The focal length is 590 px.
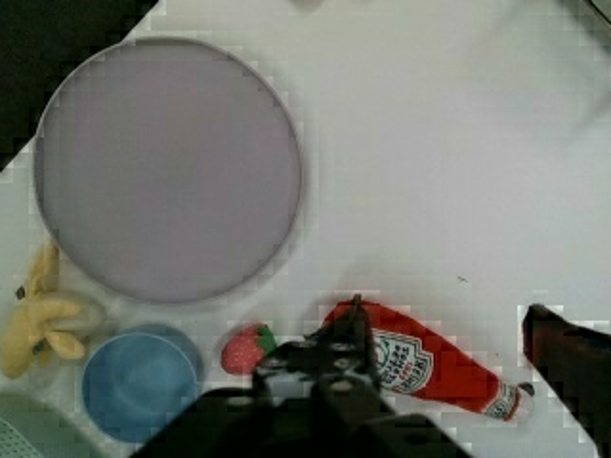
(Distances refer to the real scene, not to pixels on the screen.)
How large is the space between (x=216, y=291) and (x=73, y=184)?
0.540 ft

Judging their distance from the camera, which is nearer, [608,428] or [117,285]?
[608,428]

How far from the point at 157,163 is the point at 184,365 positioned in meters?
0.20

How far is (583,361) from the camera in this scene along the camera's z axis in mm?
145

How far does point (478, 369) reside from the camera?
1.780ft

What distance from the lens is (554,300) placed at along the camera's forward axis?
1.871 feet

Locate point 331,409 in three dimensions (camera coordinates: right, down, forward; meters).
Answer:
(0.004, 0.031, 0.100)

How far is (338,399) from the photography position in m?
0.10

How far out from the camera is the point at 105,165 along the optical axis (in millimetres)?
558

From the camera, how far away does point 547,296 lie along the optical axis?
57.0cm

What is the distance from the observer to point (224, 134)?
0.56 metres

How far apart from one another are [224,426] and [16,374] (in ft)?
1.85

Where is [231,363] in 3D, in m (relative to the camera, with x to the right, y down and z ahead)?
(-0.070, 0.129, 0.570)

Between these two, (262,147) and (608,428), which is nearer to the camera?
(608,428)

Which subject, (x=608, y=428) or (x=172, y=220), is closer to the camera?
(x=608, y=428)

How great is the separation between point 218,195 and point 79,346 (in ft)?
0.63

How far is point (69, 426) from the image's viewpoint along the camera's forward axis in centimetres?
59.1

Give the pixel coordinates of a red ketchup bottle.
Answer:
[428, 367]
